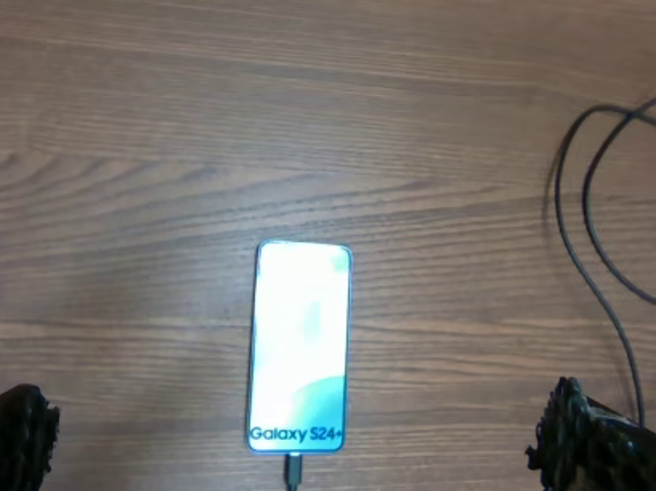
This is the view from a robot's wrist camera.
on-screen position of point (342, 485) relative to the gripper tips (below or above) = below
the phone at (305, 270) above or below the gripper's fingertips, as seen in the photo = above
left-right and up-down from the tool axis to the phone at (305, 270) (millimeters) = right: 1, down: 136
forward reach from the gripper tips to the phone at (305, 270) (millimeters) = 287
